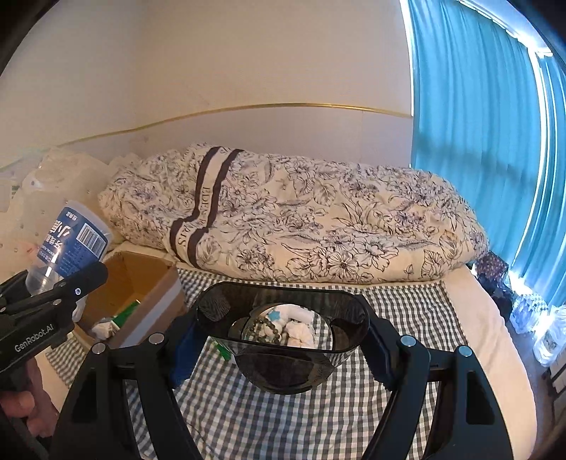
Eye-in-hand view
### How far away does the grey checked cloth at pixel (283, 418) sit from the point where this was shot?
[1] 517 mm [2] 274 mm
2

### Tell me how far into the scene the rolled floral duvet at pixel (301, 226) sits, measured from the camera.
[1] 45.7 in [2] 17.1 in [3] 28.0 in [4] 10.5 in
3

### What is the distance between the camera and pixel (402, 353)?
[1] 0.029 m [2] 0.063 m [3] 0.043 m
2

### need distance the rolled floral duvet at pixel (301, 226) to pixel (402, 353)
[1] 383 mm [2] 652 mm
2

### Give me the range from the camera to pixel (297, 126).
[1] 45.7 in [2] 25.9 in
1

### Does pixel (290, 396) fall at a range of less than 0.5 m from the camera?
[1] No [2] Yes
2

